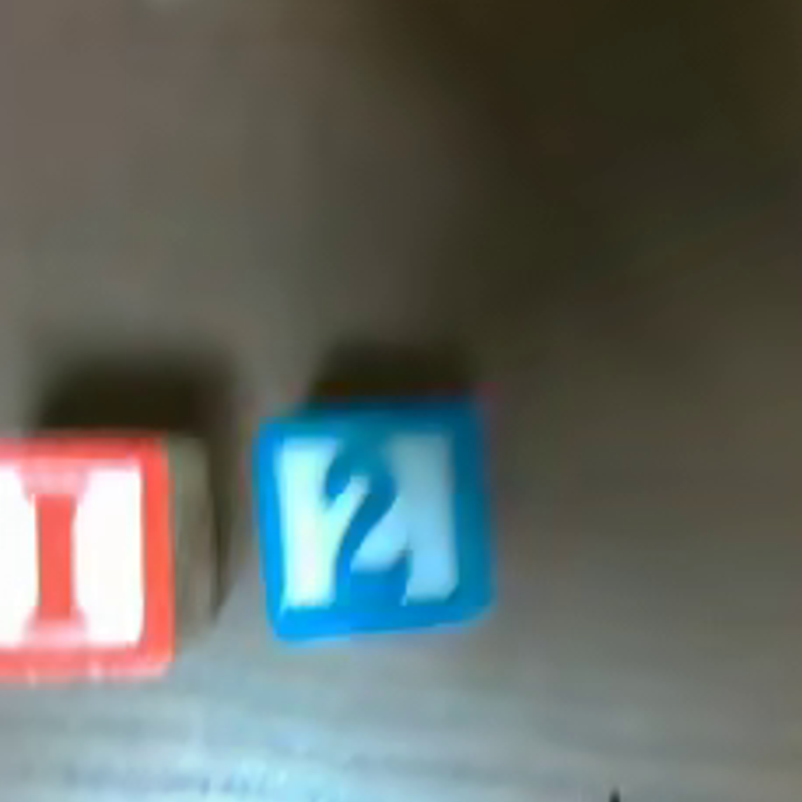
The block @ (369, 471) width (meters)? 0.03 metres
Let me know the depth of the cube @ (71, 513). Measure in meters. 0.15 metres
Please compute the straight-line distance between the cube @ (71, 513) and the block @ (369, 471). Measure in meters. 0.04 metres
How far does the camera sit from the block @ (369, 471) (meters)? 0.15 metres
